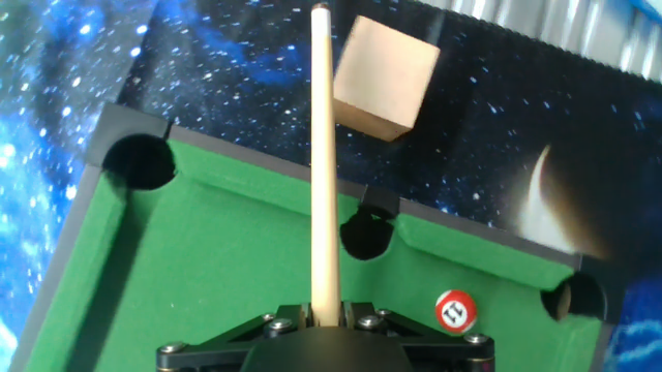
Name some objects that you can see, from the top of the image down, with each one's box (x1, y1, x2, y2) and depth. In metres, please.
1. wooden block: [334, 17, 440, 142], 0.304 m
2. green mini pool table: [11, 104, 624, 372], 0.284 m
3. red striped billiard ball: [435, 289, 478, 334], 0.282 m

